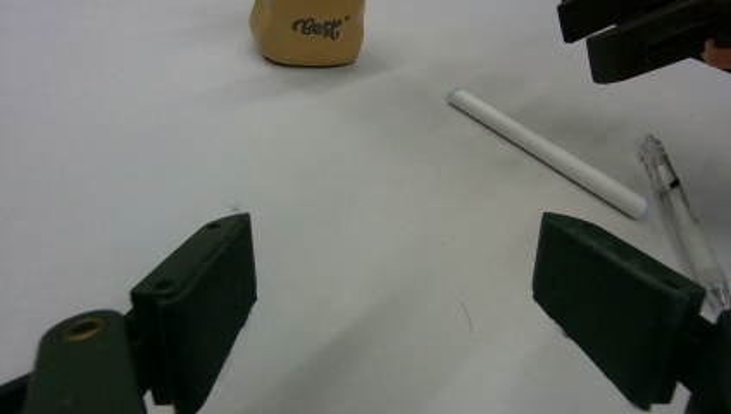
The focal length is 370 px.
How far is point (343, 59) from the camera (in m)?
0.28
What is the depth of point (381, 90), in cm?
27.6
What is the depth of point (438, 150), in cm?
23.9
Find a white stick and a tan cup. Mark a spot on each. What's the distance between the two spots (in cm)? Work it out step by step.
White stick: at (564, 163), depth ~ 23.8 cm
Tan cup: at (306, 30), depth ~ 25.2 cm
Difference across the image ~ 19.1 cm
Depth difference = 25.2 - 23.8 = 1.4 cm
Straight-line distance = sqrt(difference across the image**2 + depth difference**2) = sqrt(19.1**2 + 1.4**2) = 19.2 cm
